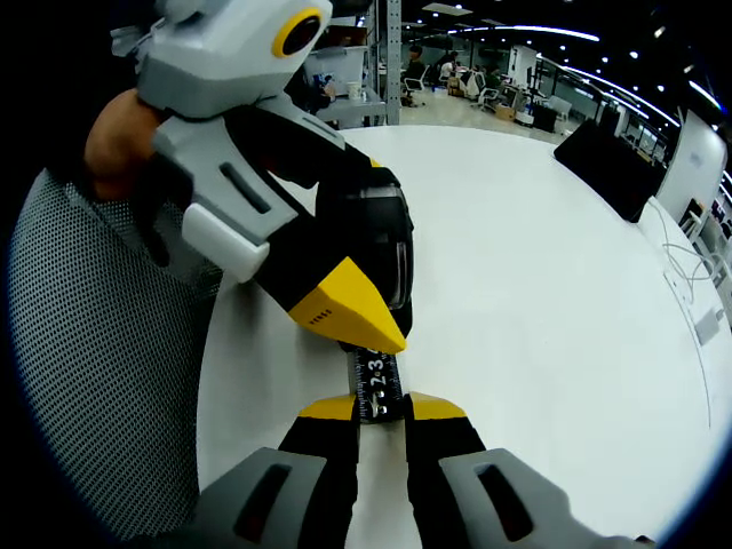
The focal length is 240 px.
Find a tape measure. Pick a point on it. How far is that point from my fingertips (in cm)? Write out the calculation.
Where the fingertips would meet: at (382, 392), depth ~ 12.5 cm
Tape measure: at (380, 397), depth ~ 11.3 cm
Forward = object depth - fingertip depth = 11.3 - 12.5 = -1.2 cm
Right of the fingertips ~ -0.2 cm
Down from the fingertips ~ -0.3 cm
Straight-line distance = sqrt(forward**2 + right**2 + down**2) = sqrt((-1.2)**2 + (-0.2)**2 + (-0.3)**2) = 1.3 cm
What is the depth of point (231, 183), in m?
0.07
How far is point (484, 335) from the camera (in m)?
0.14
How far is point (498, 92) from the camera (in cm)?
319.4
